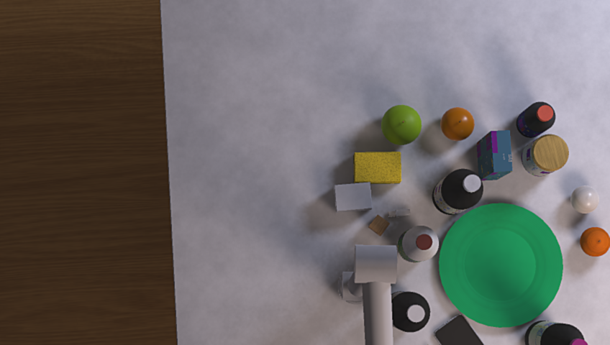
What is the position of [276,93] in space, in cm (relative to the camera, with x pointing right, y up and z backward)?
(-5.9, 16.3, -229.2)

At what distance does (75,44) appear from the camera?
3.131 m

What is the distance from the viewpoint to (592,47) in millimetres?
2302

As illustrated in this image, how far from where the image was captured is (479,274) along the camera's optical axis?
2250mm

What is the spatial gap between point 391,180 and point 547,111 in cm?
33.7

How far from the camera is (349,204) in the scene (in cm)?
222.0

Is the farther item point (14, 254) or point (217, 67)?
point (14, 254)

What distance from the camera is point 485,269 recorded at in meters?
2.251

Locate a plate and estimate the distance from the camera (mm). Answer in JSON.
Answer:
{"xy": [501, 265], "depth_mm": 2252}

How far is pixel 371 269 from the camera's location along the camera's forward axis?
1.601 meters

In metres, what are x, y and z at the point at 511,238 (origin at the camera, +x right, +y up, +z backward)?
(0.421, -0.136, -2.257)

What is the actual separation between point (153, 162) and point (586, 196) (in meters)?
1.328

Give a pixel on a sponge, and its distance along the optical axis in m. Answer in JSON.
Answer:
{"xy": [377, 167], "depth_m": 2.238}

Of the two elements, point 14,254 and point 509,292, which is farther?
point 14,254

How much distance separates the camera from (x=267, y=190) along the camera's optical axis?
2.271 meters

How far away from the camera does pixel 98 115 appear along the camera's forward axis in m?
3.110

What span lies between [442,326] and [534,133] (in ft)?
1.416

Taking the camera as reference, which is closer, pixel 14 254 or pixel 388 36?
pixel 388 36

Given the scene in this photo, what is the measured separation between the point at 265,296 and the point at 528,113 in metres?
0.642
